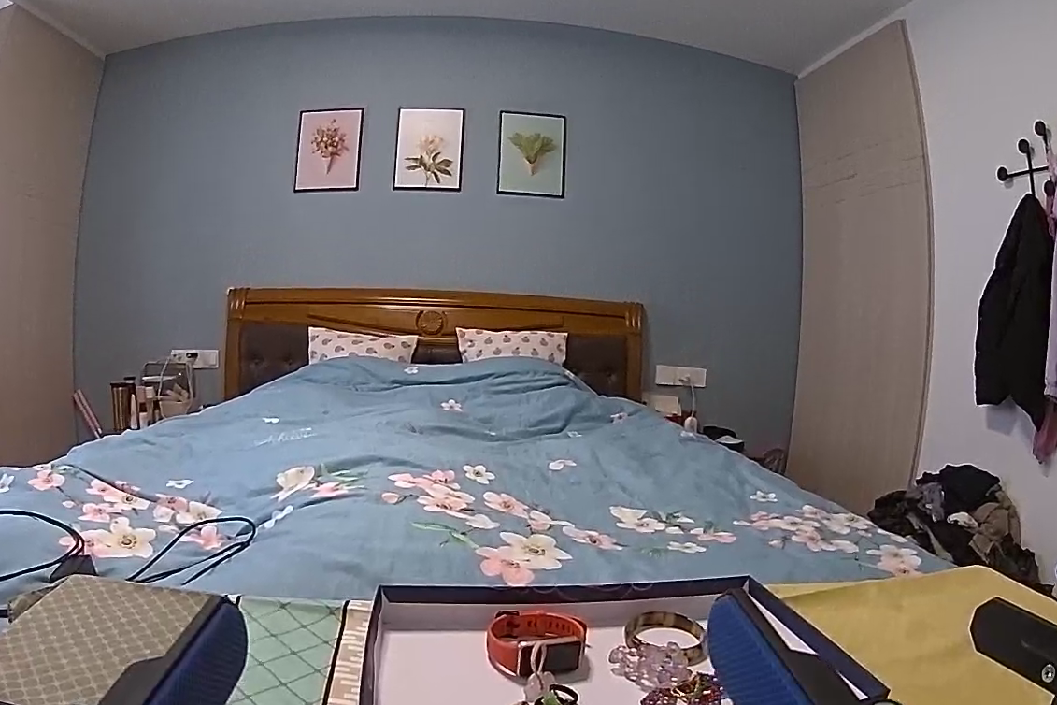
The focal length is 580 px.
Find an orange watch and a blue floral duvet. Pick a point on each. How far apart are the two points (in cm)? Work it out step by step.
Orange watch: pixel (535, 648), depth ≈ 32.2 cm
Blue floral duvet: pixel (369, 470), depth ≈ 95.6 cm
Offset in the image plane ≈ 22.4 cm
Depth offset = 95.6 − 32.2 = 63.4 cm
Straight-line distance = √(offset in the image plane² + depth offset²) = √(22.4² + 63.4²) = 67.2 cm
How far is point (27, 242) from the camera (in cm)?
191.2
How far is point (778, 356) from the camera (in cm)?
254.9
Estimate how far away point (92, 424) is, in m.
2.41
